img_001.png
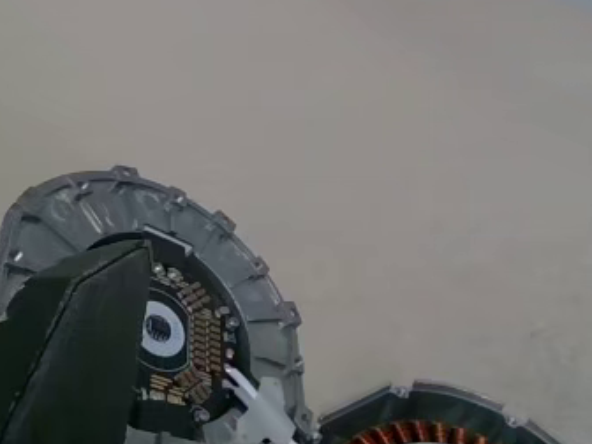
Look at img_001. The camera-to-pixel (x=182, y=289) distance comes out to 6.8 in.
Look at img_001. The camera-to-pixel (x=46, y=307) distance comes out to 3.0 in.
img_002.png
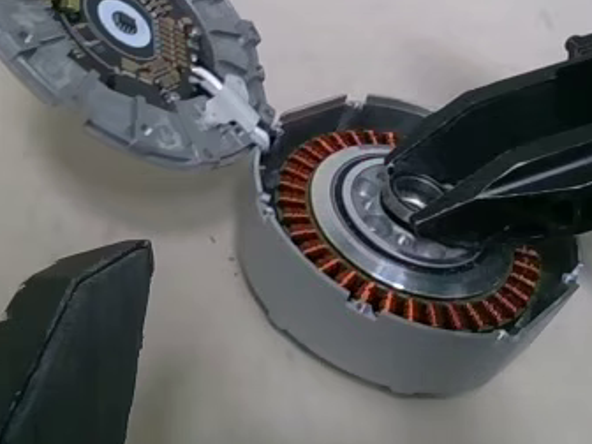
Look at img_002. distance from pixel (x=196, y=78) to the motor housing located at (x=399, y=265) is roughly 2.7 in
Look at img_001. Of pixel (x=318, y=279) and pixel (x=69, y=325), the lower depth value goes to pixel (x=69, y=325).
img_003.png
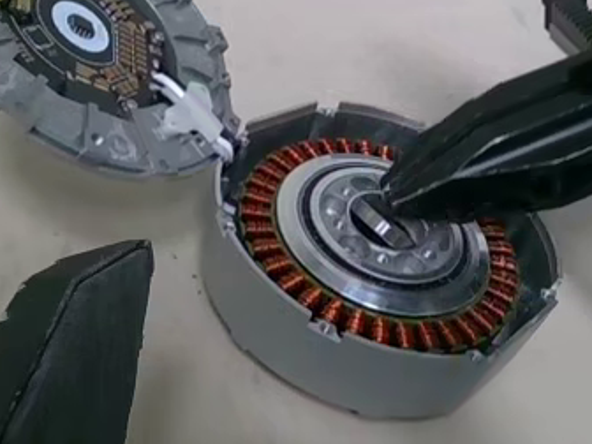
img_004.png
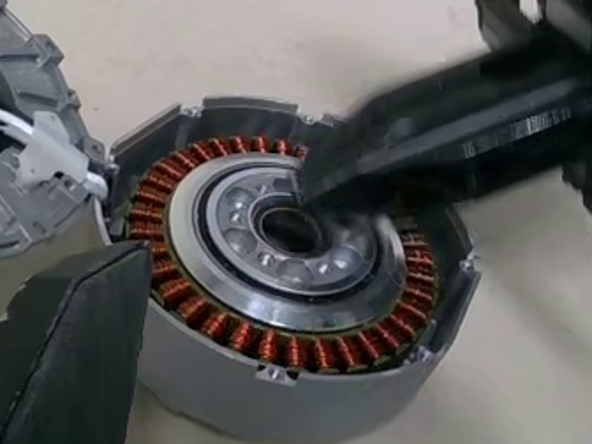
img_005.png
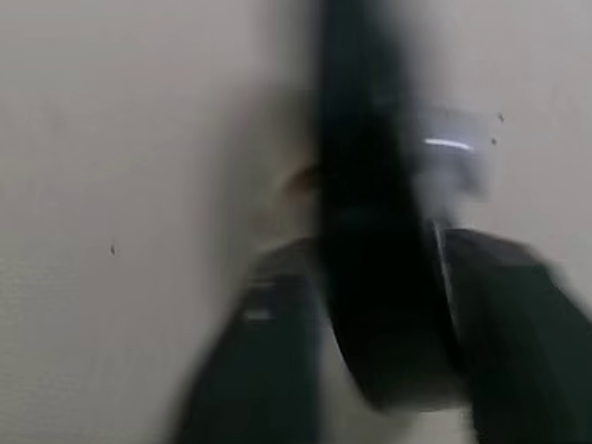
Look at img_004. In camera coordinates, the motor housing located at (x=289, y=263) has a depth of 5.7 in.
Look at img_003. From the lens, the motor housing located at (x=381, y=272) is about 6.2 in away.
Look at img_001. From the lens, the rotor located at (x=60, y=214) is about 6.1 in away.
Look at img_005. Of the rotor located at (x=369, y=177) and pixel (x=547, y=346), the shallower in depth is pixel (x=547, y=346).
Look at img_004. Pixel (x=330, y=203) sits 6.0 in from the camera.
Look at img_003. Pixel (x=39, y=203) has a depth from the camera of 7.0 in.
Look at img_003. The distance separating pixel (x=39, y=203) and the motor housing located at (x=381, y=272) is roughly 3.5 in.
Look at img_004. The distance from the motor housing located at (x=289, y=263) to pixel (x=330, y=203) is 0.7 in.
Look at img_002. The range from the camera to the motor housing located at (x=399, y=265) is 6.4 in.
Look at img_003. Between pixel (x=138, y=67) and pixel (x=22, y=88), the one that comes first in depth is pixel (x=22, y=88).
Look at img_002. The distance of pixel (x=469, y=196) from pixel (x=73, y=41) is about 3.7 in.
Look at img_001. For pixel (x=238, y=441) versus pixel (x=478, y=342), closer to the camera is pixel (x=238, y=441).
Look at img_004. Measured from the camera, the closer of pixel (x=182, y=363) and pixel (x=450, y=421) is pixel (x=182, y=363).
